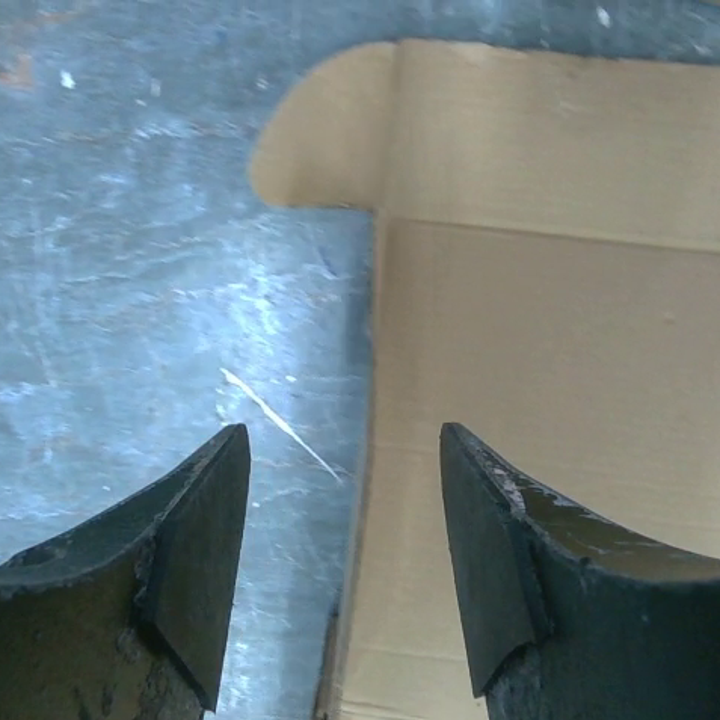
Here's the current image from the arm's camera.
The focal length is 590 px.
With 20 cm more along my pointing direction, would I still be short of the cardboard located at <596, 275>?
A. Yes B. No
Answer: B.
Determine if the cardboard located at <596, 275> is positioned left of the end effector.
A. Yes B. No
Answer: B.
